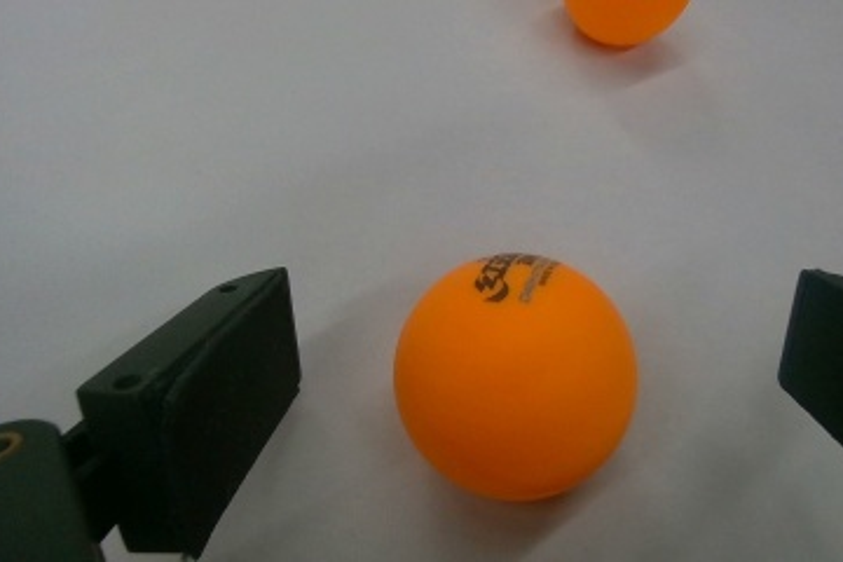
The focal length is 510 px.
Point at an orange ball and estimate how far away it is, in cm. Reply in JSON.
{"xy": [516, 357], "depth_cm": 6.9}
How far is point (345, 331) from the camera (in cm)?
10.7
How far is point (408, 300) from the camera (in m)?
0.112
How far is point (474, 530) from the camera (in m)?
0.092
